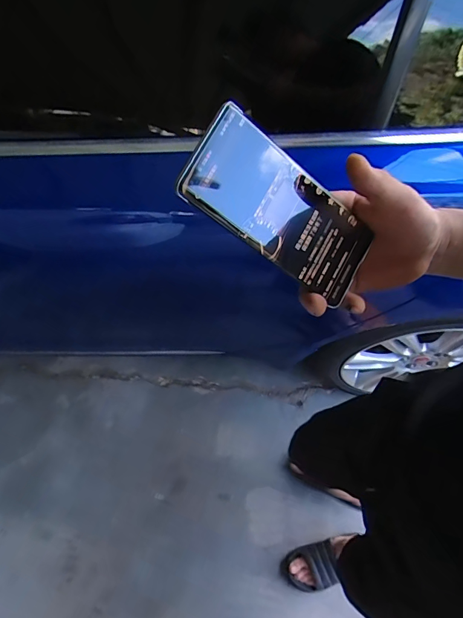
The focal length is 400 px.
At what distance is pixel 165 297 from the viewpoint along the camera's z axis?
3.681ft

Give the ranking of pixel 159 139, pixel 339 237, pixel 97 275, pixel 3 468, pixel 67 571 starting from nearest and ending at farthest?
pixel 339 237 < pixel 159 139 < pixel 97 275 < pixel 67 571 < pixel 3 468

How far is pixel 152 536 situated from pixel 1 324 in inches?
32.39

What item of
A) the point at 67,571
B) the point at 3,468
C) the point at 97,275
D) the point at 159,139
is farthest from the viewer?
the point at 3,468

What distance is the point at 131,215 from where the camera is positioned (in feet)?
2.80

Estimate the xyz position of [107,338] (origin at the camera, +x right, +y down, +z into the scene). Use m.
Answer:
(-0.389, 0.094, 1.254)

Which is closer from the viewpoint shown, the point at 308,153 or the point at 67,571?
the point at 308,153

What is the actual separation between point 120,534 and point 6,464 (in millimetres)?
454

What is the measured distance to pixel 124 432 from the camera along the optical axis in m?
1.40

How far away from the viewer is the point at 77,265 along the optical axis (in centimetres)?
105.4

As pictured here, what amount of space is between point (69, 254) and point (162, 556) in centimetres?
95.5

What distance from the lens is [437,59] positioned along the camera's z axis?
1.15 m

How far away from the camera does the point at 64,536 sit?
1.25m

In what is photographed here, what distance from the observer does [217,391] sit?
152.4cm

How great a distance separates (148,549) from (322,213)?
4.228ft

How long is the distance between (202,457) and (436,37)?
155.6 centimetres

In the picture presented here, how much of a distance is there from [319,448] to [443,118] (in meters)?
1.31

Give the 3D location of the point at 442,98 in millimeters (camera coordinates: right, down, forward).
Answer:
(707, -705, 1337)

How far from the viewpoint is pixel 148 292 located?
1110 millimetres

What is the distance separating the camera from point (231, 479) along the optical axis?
136.1 cm

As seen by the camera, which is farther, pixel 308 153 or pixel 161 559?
pixel 161 559

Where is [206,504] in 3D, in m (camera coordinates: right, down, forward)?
(-0.083, 0.646, 1.320)

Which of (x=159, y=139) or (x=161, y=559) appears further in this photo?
(x=161, y=559)
